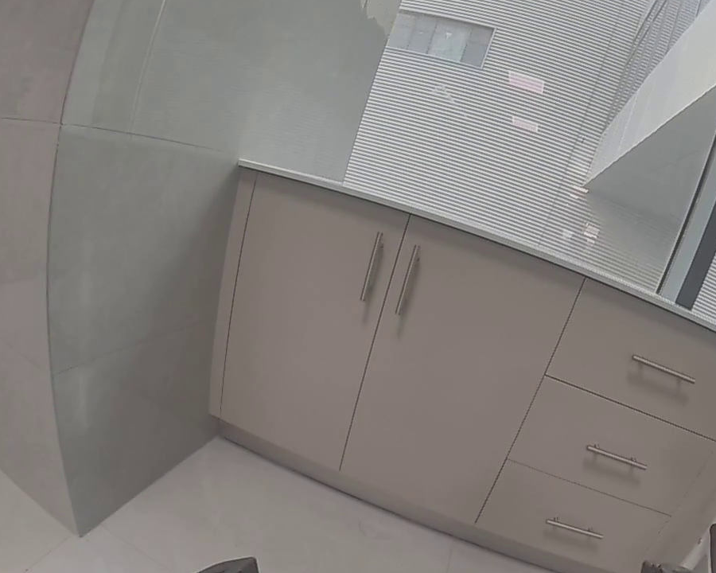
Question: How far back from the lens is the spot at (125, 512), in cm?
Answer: ~83.1 centimeters

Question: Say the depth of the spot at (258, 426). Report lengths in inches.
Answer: ~42.1 inches

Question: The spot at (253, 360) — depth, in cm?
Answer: ~103.6 centimeters

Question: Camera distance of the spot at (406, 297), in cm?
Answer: ~86.8 centimeters

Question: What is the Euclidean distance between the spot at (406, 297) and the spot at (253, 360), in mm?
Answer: ~437 millimeters

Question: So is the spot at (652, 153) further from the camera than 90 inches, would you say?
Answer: Nope

